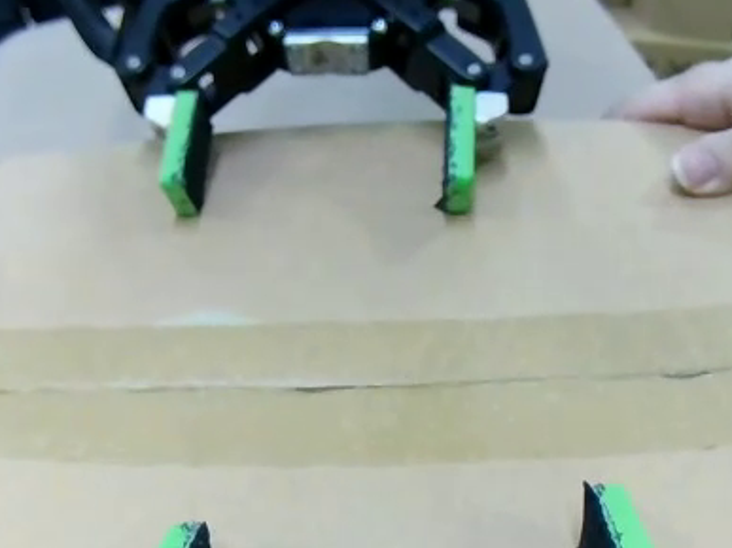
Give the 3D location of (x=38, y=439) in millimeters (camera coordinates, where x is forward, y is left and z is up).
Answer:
(166, 88, -42)

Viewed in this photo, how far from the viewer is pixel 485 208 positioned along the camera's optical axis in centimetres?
22.3

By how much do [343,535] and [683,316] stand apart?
11.6 centimetres

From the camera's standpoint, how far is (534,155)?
0.798ft

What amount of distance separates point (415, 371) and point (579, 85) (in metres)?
0.381

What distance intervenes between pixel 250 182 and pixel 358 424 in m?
0.106

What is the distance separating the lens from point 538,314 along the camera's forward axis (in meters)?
0.190

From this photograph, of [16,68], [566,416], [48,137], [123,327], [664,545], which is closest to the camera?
[664,545]

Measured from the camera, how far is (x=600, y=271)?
201 mm

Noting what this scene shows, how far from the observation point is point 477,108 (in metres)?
0.220

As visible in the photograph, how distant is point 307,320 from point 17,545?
0.323ft

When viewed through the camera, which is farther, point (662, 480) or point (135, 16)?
point (135, 16)

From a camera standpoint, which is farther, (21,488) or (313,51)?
(313,51)

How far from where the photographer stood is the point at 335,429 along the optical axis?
6.54 inches

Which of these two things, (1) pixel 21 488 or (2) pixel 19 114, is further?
(2) pixel 19 114

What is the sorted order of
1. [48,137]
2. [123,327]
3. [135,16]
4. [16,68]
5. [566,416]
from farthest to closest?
[16,68] > [48,137] > [135,16] > [123,327] > [566,416]

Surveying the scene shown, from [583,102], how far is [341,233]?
0.320m

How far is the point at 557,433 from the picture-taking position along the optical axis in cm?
16.2

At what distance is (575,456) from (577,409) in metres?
0.014

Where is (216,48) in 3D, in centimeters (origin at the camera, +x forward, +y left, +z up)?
(22.6, 5.1, 7.9)

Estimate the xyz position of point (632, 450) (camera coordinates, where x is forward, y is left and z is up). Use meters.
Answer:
(0.157, -0.066, -0.042)

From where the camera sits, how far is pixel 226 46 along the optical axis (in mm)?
226

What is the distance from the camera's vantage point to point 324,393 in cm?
17.4
